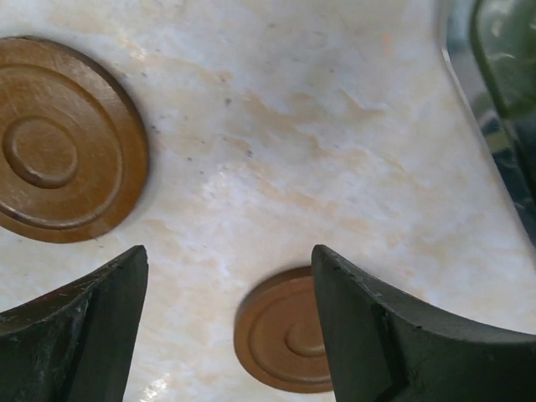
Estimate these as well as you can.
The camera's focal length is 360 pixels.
Input: After a 4 centimetres push forward along its pointing axis, is the end effector still shy of the wooden coaster at (38, 130)? Write 1 for yes and 0 for no.
Output: 1
Input: The metal tray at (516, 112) — how far ahead of the fingertips along the approach axis?
Output: 7.0 centimetres
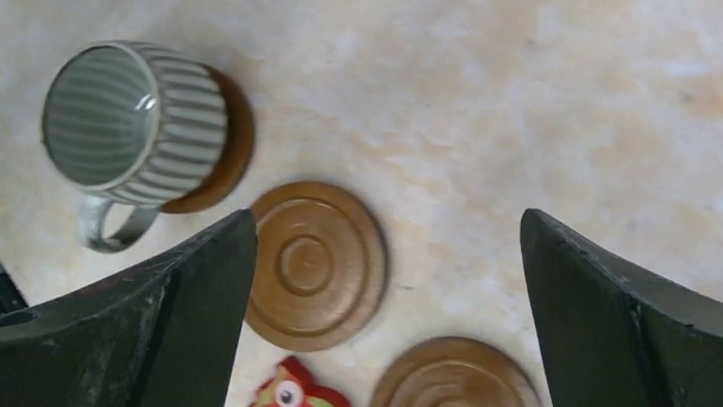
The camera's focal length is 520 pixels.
Input: After a 9.2 centimetres push forward along its pointing axis, is the end effector still shy of the ribbed grey mug? Write 1 for yes and 0 for no.
Output: 1
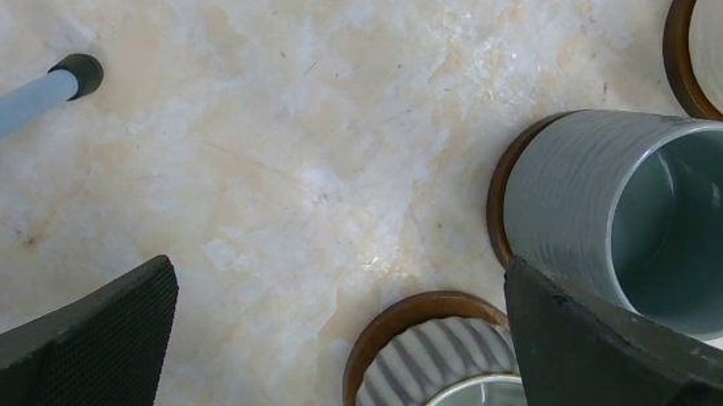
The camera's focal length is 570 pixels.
Input: After a 6 centimetres push forward along its pointing axis, is the end effector still shy of the ribbed grey mug at (653, 201)? Write 1 for yes and 0 for no.
Output: 1
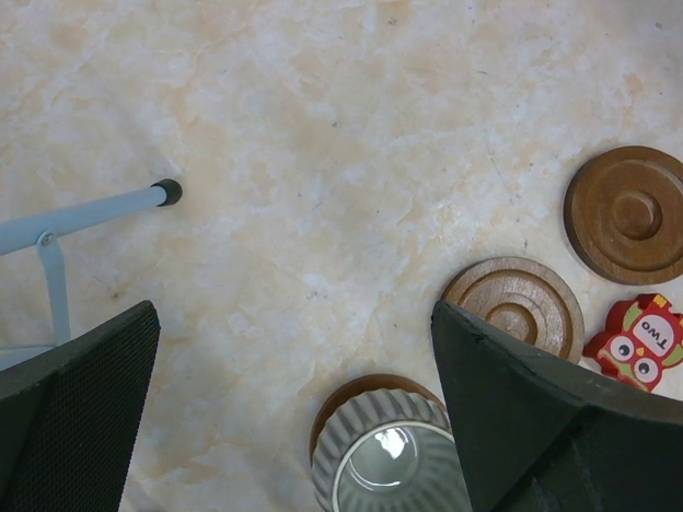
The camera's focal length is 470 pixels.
Input: After a 9.9 centimetres push forward along its pointing axis, is the end effector still shy of the coaster at (636, 206)? Write 1 for yes and 0 for no.
Output: 1
